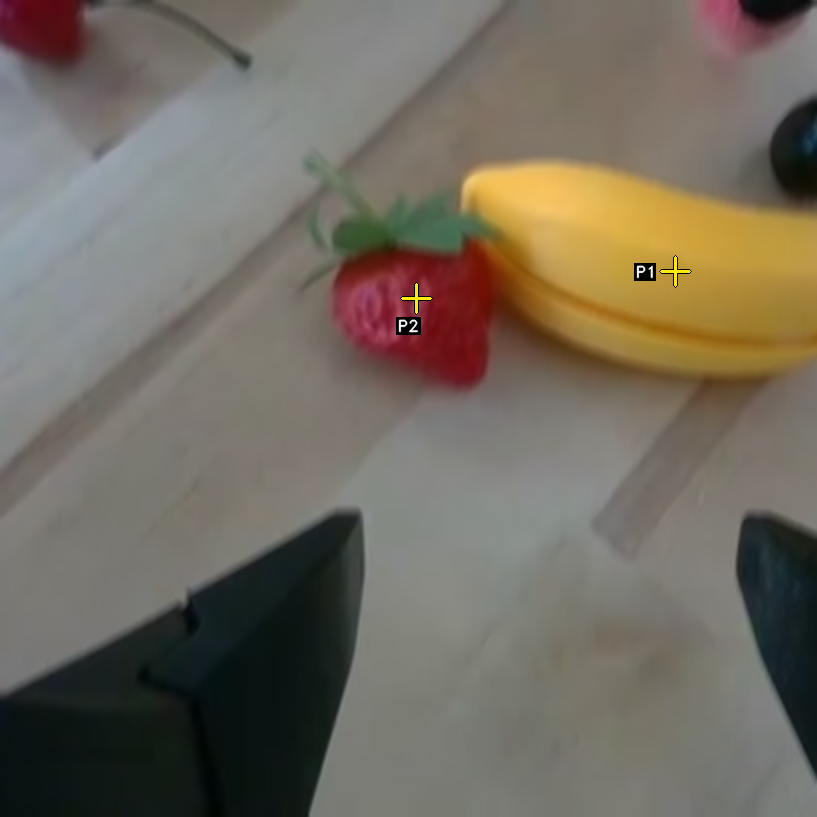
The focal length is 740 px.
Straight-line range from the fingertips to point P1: 0.061m.
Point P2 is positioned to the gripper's left.
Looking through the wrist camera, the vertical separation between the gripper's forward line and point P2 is 0.030m up.
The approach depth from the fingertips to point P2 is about 0.036m.
